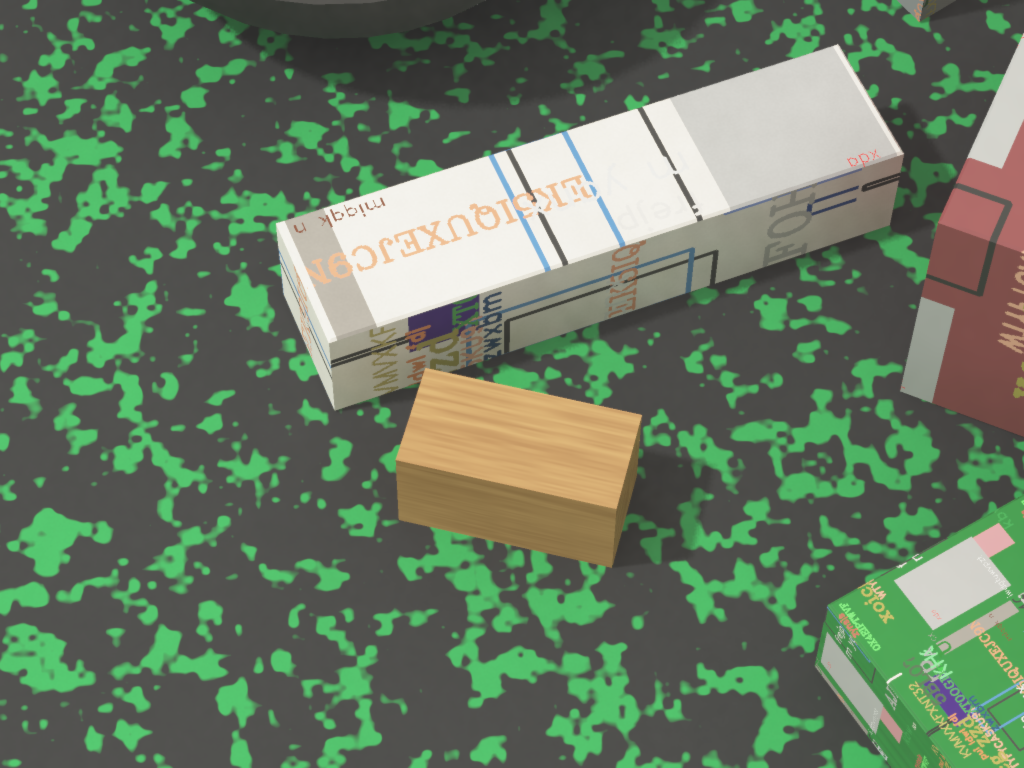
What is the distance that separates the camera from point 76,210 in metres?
0.868

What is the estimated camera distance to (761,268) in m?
0.858

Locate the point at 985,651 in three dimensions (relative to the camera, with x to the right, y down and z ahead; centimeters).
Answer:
(12.4, 7.0, 74.7)

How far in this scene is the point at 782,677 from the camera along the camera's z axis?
784 millimetres

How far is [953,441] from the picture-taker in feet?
2.707

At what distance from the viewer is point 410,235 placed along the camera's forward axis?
818 millimetres

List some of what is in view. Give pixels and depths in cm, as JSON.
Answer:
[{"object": "block", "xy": [518, 467], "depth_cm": 78.1}]

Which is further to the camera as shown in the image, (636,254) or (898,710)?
(636,254)

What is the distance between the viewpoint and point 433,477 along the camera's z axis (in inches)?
30.91

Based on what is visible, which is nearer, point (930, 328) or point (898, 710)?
point (898, 710)

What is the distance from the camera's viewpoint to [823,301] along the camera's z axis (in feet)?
2.793

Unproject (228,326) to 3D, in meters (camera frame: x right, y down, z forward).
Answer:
(-0.084, -0.017, 0.845)

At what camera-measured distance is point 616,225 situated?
82.0 centimetres

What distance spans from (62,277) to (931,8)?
0.286 m

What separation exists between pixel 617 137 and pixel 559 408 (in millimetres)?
93

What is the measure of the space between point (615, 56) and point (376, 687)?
0.232 meters

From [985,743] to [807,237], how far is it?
0.184 metres
